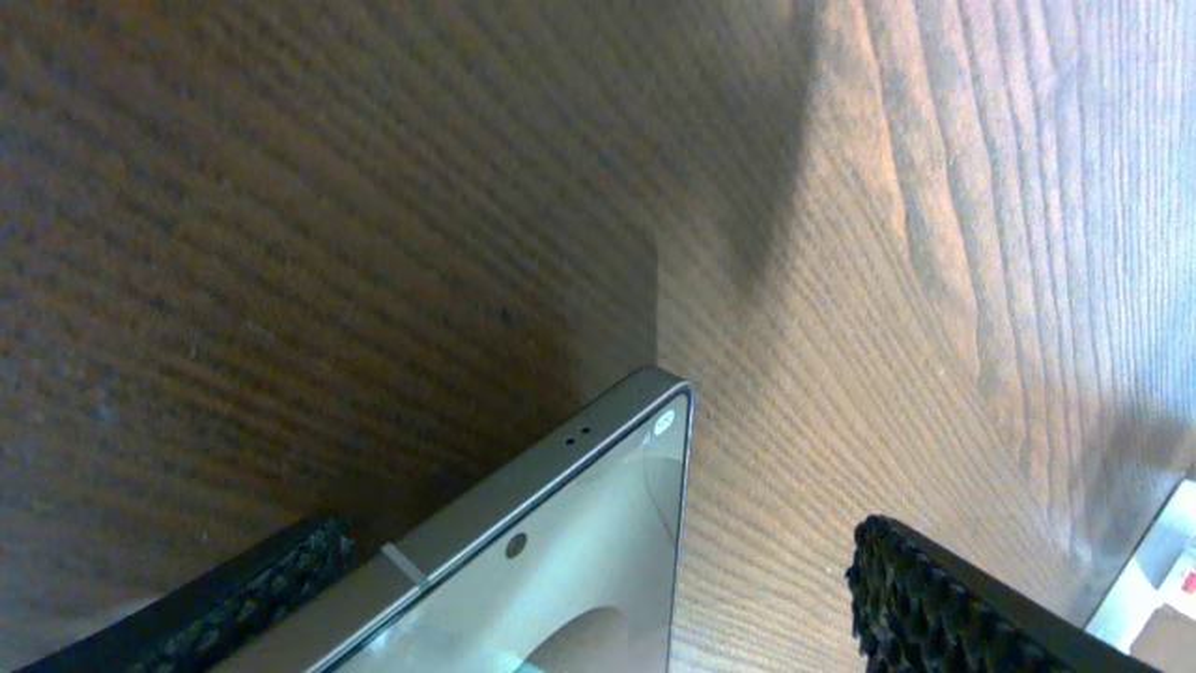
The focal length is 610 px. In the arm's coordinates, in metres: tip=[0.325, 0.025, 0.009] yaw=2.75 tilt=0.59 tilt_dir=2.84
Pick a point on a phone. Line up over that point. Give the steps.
Phone: at (526, 586)
Where the gripper would land: (572, 525)
Error right in the picture ≈ -0.009 m
Error up in the picture ≈ -0.006 m
Picture right, in the arm's axes = (cos(yaw), sin(yaw)) = (cos(2.75), sin(2.75)) = (-0.924, 0.382)
Picture up, in the arm's axes = (-sin(yaw), cos(yaw)) = (-0.382, -0.924)
Move = error right × picture right + error up × picture up = -0.009 × (-0.924, 0.382) + (-0.006) × (-0.382, -0.924) = (0.011, 0.002) m
Target = tip + move = (0.325, 0.025) + (0.011, 0.002) = (0.336, 0.027) m
Distance to move = √(0.011² + 0.002²) = 0.011 m
Lined up before the move (within 0.02 m)? 0.011 < 0.02, so yes
